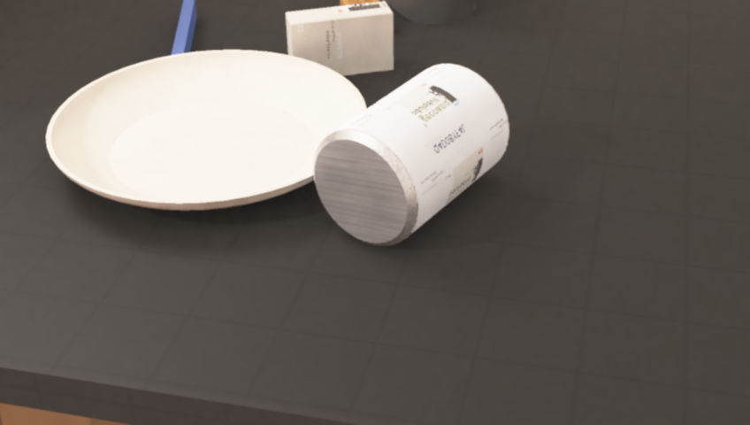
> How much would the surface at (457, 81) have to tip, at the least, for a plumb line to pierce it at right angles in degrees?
about 15°
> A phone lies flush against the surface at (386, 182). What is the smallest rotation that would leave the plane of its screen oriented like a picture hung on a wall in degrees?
about 0°
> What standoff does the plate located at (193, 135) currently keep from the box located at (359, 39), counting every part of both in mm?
about 7 mm
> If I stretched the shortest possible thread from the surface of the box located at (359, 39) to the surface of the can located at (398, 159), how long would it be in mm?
about 124 mm
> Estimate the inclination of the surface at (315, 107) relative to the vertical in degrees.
about 65°
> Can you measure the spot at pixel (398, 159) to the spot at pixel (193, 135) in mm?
about 207 mm
